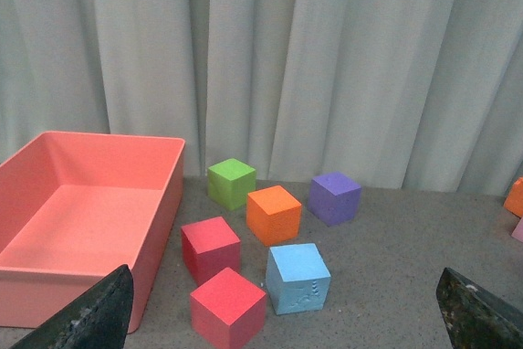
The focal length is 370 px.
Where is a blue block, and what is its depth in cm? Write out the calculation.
Position in the image: (297, 273)
Edge pixels: (294, 245), (302, 311)
Apparent span = √((302 − 294)² + (311 − 245)²) = 66 px
Physical span ≈ 8.1 cm
Distance = focal length × physical span / apparent span = 370 × 8.1 / 66 = 45.4 cm
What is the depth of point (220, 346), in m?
0.39
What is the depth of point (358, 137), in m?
0.67
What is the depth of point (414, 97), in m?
0.62
